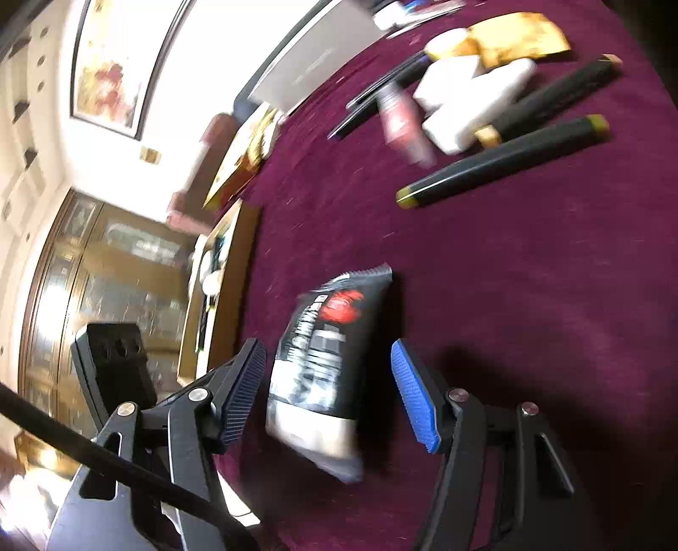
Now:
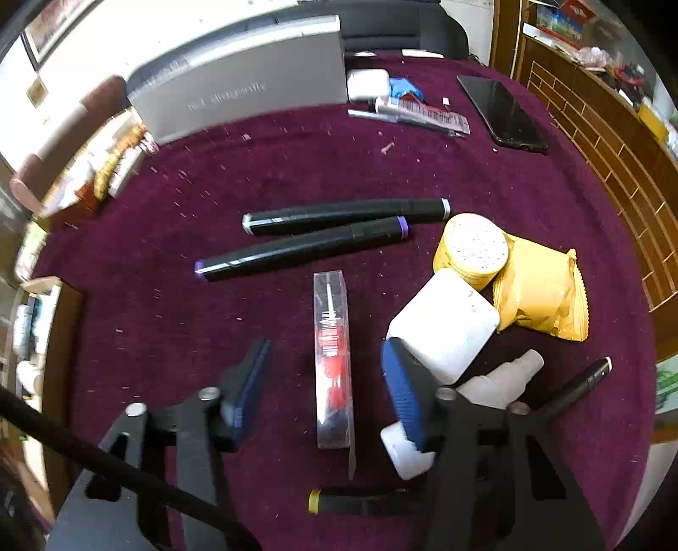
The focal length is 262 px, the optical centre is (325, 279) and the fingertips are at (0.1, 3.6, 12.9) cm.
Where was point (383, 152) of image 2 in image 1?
[416, 43]
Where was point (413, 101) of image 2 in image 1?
[423, 8]
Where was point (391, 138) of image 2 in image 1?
[418, 34]
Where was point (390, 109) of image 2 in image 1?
[409, 22]
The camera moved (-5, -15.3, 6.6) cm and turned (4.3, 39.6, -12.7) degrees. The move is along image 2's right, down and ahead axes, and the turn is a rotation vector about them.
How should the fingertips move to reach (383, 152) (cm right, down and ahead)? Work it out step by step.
Match in image 1: (416, 43)
Lens distortion: too large to triangulate
Estimated depth ≈ 20.8 cm
Right of the camera ≈ 5.0 cm
Down from the camera ≈ -11.1 cm
Offset = (right, down, depth) − fingertips = (5.0, -11.1, 20.8) − (0.1, 3.6, 12.9) = (4.9, -14.7, 7.9) cm
If I closed now, would that point be between the fingertips? no
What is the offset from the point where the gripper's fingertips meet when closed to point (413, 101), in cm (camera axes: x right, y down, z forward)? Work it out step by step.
Match in image 1: (423, 8)
Lens distortion: too large to triangulate
Estimated depth ≈ 22.4 cm
Right of the camera ≈ 9.5 cm
Down from the camera ≈ -19.2 cm
Offset = (right, down, depth) − fingertips = (9.5, -19.2, 22.4) − (0.1, 3.6, 12.9) = (9.4, -22.8, 9.5) cm
If I closed now, would that point be between the fingertips? no
